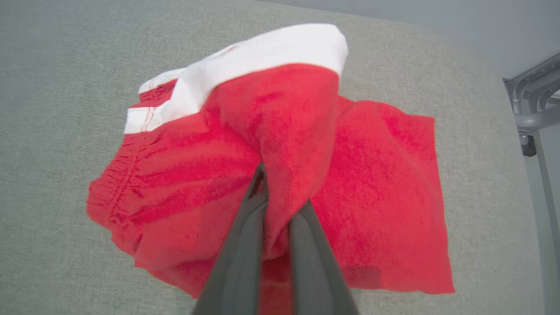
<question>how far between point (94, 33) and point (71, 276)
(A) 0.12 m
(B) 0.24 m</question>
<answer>(B) 0.24 m</answer>
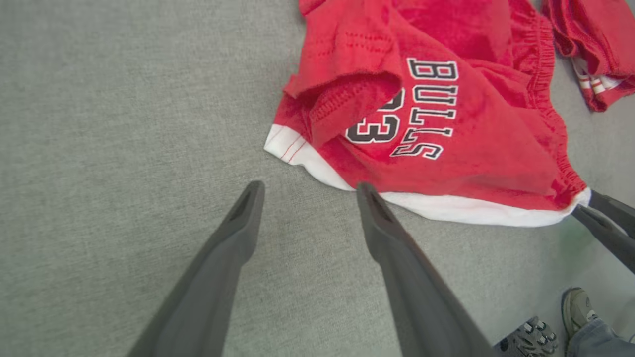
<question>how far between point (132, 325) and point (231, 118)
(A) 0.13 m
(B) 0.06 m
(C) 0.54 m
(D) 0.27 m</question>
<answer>(A) 0.13 m</answer>
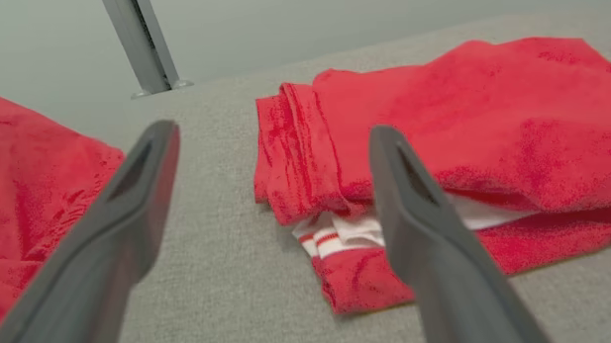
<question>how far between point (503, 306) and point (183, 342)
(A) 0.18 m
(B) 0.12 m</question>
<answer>(A) 0.18 m</answer>
